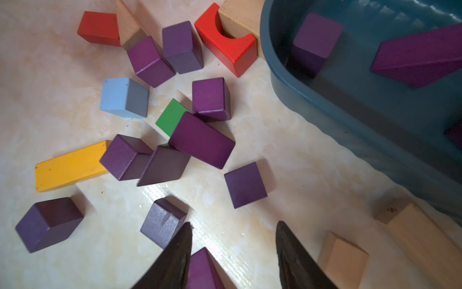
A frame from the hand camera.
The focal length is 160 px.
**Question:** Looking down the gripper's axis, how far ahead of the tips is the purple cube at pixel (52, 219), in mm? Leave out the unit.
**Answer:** 41

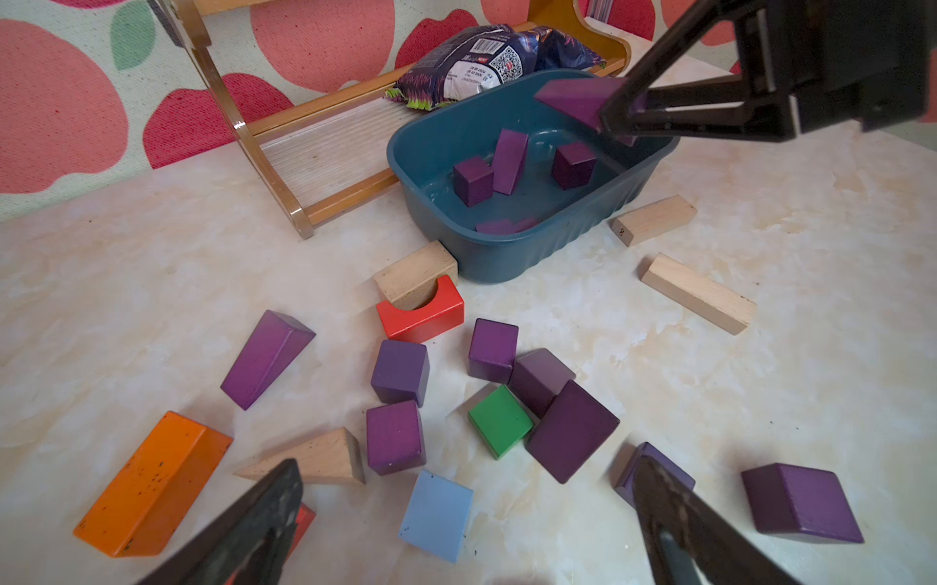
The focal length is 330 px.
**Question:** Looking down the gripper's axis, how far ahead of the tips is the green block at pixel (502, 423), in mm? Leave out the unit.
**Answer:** 81

